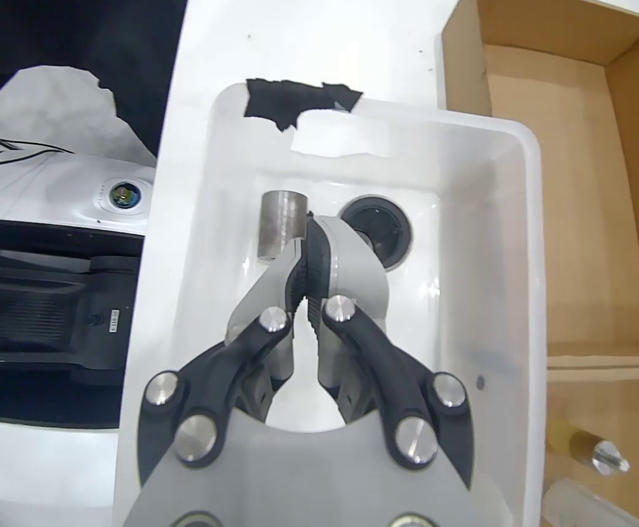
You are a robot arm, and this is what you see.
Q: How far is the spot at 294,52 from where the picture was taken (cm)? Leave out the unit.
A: 27.0
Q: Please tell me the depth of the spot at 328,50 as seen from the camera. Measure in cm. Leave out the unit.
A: 27.2
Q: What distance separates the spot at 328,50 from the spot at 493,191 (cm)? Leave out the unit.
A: 21.4
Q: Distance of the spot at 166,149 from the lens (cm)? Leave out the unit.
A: 25.1
